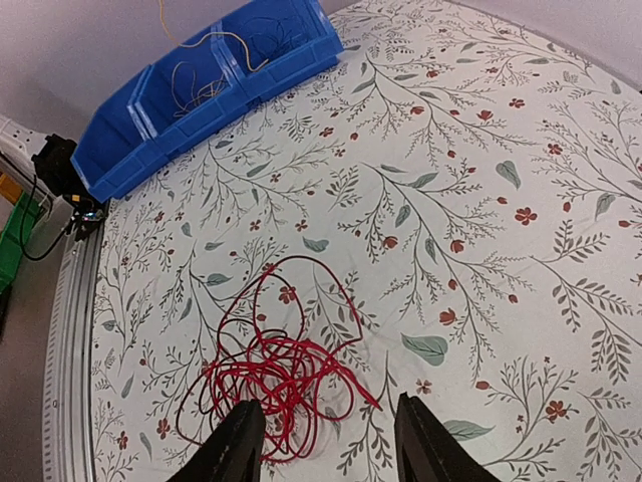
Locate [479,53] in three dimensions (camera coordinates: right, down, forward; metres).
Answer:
(0.199, -0.234, 0.358)

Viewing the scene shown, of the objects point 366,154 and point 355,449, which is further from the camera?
point 366,154

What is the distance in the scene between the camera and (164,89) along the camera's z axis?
53.7 cm

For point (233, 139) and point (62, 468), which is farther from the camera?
point (233, 139)

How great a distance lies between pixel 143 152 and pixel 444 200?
425 millimetres

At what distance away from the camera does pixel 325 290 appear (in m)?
0.27

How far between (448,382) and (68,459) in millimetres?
418

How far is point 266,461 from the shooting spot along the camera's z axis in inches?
8.09

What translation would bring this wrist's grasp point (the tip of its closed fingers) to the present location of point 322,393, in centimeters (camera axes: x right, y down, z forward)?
(-0.1, 5.4, 12.8)

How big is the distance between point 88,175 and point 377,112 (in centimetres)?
45.9

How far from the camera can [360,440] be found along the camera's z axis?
7.60 inches

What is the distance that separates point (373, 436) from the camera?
19.2 centimetres

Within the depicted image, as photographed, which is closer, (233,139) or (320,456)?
(320,456)

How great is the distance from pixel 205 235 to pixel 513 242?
0.995ft

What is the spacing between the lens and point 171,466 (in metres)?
0.23

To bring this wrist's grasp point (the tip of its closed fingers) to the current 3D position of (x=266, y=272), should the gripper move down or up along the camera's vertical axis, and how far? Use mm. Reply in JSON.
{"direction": "up", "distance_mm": 23}

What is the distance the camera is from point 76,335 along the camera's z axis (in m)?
0.37

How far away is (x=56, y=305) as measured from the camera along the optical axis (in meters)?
0.44

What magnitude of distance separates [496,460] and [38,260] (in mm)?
852

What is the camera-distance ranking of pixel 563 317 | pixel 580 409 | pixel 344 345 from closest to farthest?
pixel 580 409 → pixel 563 317 → pixel 344 345

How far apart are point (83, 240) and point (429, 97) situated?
58.9 centimetres

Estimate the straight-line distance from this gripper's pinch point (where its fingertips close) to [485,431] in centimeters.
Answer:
13.5

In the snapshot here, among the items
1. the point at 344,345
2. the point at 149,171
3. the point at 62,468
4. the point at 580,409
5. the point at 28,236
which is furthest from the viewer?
the point at 28,236

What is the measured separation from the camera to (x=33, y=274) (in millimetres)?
556

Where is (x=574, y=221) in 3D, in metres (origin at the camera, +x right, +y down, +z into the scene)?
(0.189, -0.013, 0.209)

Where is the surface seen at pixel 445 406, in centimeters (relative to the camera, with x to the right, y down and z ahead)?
(7.6, 10.3, 18.5)

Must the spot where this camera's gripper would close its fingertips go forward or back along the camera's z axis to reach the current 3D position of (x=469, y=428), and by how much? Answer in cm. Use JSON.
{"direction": "forward", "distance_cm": 7.8}
